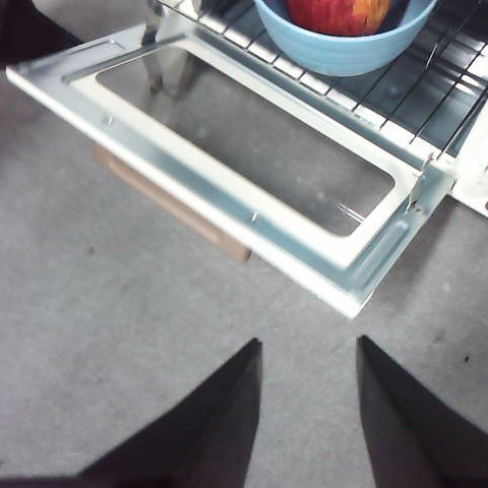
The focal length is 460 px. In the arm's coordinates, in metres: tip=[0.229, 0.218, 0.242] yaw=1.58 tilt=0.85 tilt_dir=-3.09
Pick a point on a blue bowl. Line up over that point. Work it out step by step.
Blue bowl: pixel (340, 51)
Spot straight below the gripper: (320, 432)
Offset right in the image ≈ 0.013 m
Offset up in the image ≈ 0.190 m
Image right, in the arm's axes = (cos(yaw), sin(yaw)) = (cos(1.58), sin(1.58)) = (-0.009, 1.000)
Image up, in the arm's axes = (-sin(yaw), cos(yaw)) = (-1.000, -0.009)
Move = offset right × image right + offset up × image up = 0.013 × (-0.009, 1.000) + 0.190 × (-1.000, -0.009) = (-0.190, 0.011) m
New position = tip + move = (0.229, 0.218) + (-0.190, 0.011) = (0.039, 0.229) m
Length of the move = √((-0.190)² + 0.011²) = 0.190 m
Lined up before the move (within 0.02 m)? 0.190 ≥ 0.02, so no
